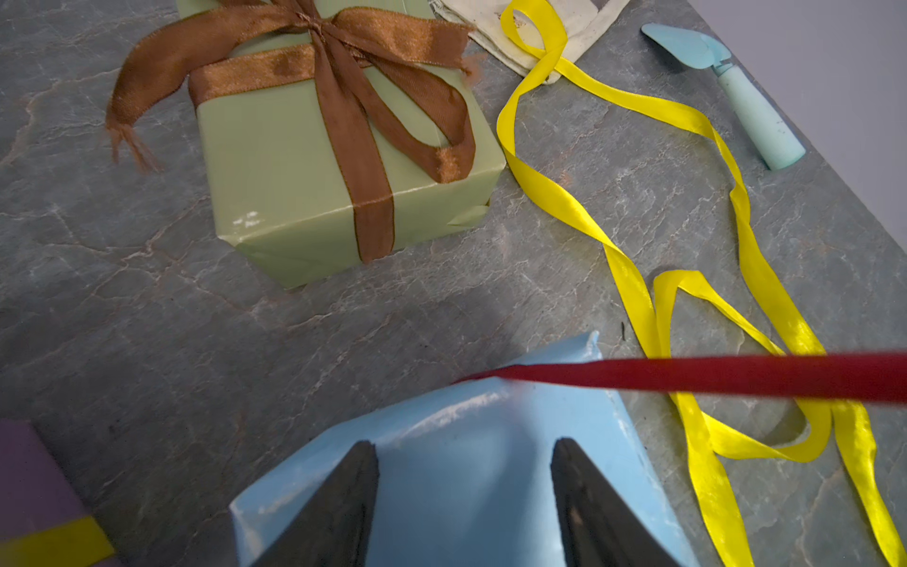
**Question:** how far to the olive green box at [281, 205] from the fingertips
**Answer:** approx 4.5 inches

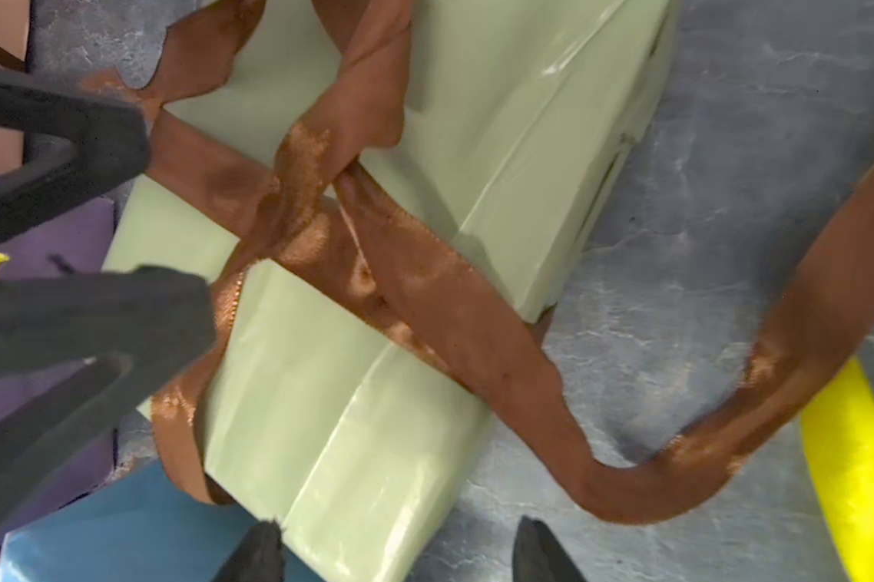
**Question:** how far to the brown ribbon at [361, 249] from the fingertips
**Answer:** approx 2.5 inches

